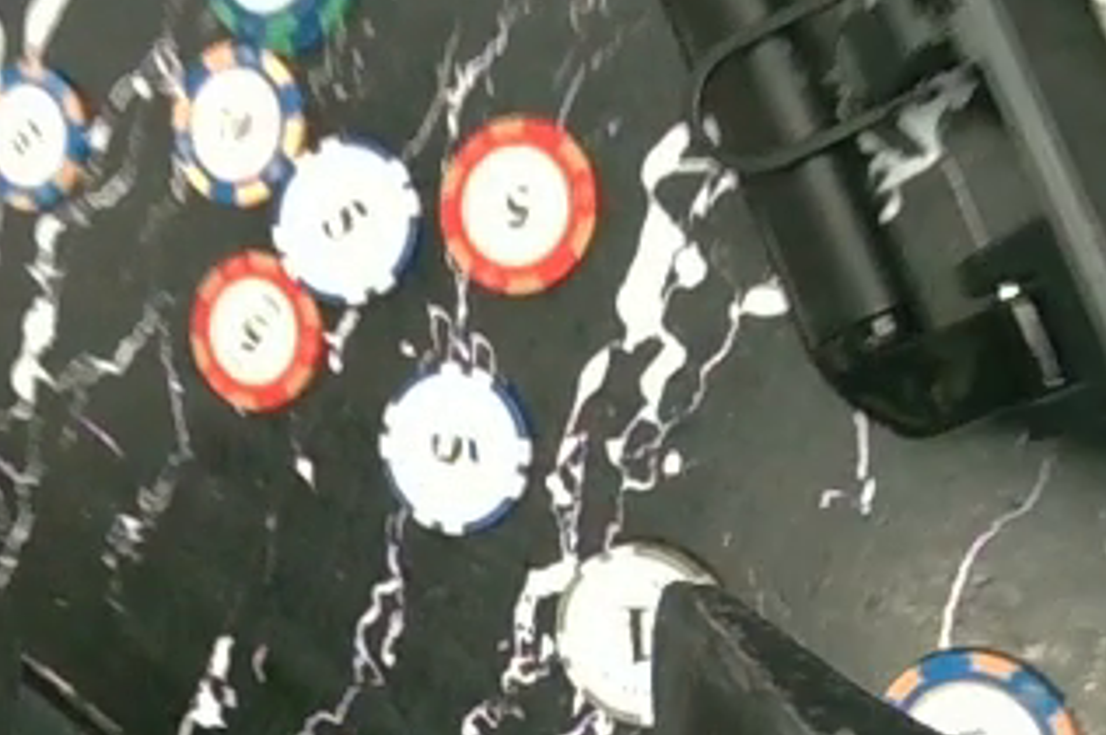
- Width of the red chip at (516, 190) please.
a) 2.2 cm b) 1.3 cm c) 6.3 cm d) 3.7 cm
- d) 3.7 cm
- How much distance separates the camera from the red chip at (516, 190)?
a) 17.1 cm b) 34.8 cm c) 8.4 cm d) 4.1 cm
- b) 34.8 cm
